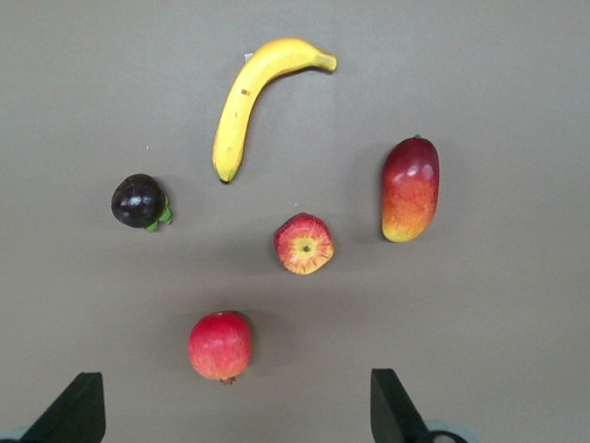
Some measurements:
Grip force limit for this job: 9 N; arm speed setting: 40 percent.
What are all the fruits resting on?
The fruits are resting on a plain, flat grey-brown surface.
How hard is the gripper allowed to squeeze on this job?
The grip force limit is 9 N.
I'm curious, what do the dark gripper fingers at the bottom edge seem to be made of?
They seem to be made of black plastic or rubber.
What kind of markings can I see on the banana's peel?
A few small dark spots
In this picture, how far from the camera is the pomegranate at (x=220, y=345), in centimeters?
The camera is separated from the pomegranate at (x=220, y=345) by 51.6 cm.
